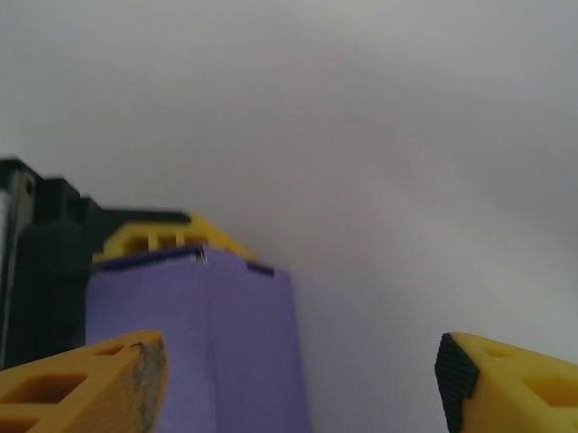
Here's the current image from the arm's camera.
Relative to the camera, the spot at pixel (173, 179) sits at a depth of 266 mm.
The camera sees the spot at pixel (569, 328) at a depth of 160 mm.
Judging by eye, the spot at pixel (484, 58) is 190 mm from the camera.
